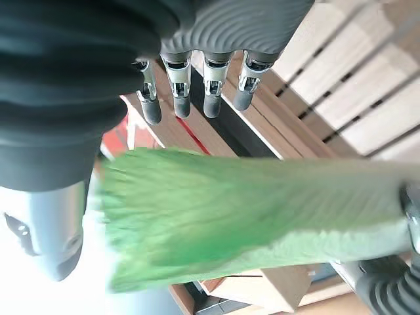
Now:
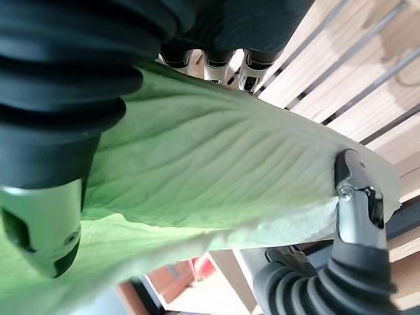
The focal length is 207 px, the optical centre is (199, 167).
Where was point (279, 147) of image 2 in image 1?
[315, 198]
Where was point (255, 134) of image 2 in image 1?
[291, 192]
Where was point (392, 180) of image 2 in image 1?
out of view
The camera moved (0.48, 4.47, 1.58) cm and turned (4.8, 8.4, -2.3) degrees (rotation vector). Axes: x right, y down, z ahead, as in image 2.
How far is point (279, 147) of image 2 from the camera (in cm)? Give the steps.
Same point in image 1: (315, 198)
Lens distortion: small
With the camera's turn undone = (315, 198) rotated by (-4.8, -8.4, 2.3) degrees = (278, 217)
Shift in y = 217 - 147 = 70 px
Pixels from centre = 217 - 167 = 50 px
Depth = (focal length · move down - pixels from centre · move ahead) / shift = (207 · 4.47 - 50 · 1.58) / 70 = (925.29 - 79) / 70 = 846.29 / 70 = 12.1 cm
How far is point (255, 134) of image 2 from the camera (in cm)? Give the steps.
Same point in image 1: (291, 192)
Lens distortion: small
With the camera's turn undone = (291, 192) rotated by (-4.8, -8.4, 2.3) degrees = (256, 211)
Shift in y = 211 - 134 = 77 px
Pixels from centre = 211 - 167 = 44 px
Depth = (focal length · move down - pixels from centre · move ahead) / shift = (207 · 4.47 - 44 · 1.58) / 77 = (925.29 - 69.52) / 77 = 855.77 / 77 = 11.1 cm
